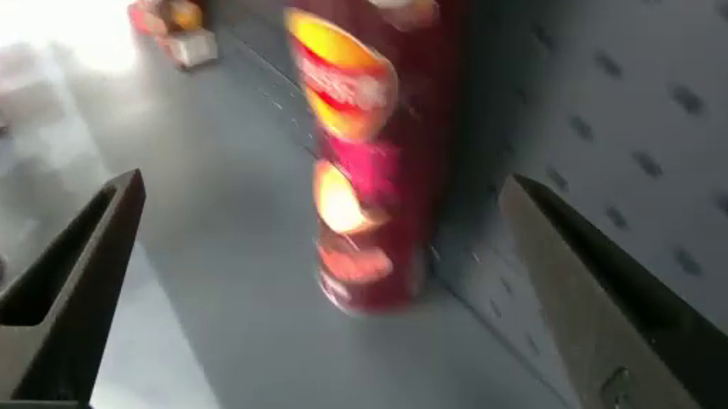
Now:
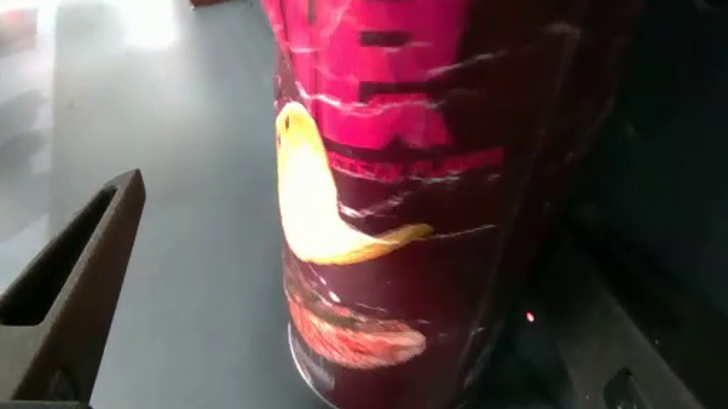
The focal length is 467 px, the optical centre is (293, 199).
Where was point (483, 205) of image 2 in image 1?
[409, 200]
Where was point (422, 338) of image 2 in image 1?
[392, 258]
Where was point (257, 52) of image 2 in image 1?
[244, 106]
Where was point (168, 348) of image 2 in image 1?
[251, 300]
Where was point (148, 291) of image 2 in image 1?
[227, 272]
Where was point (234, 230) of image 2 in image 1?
[268, 229]
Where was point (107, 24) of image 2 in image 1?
[119, 92]
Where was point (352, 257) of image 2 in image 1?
[364, 226]
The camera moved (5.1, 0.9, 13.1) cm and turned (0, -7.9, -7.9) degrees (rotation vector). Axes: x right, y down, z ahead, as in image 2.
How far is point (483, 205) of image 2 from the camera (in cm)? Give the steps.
Same point in image 1: (409, 200)
Lens distortion: small
Corrected for the turn = (409, 200) rotated by (0, 7.9, 7.9) degrees = (479, 221)
Shift in y = 221 - 205 = 16 px
Pixels from centre = 221 - 199 = 22 px
Depth = (focal length · move down - pixels from centre · move ahead) / shift = (467 · 0.9 - 22 · 13.1) / 16 = (420.3 - 288.2) / 16 = 132.1 / 16 = 8.3 cm
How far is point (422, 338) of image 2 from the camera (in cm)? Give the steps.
Same point in image 1: (392, 258)
Lens distortion: small
Corrected for the turn = (392, 258) rotated by (0, 7.9, 7.9) degrees = (452, 278)
Shift in y = 278 - 338 = -60 px
Pixels from centre = 278 - 199 = 79 px
Depth = (focal length · move down - pixels from centre · move ahead) / shift = (467 · 0.9 - 79 · 13.1) / (-60) = (420.3 - 1034.9) / (-60) = -614.6 / (-60) = 10.2 cm
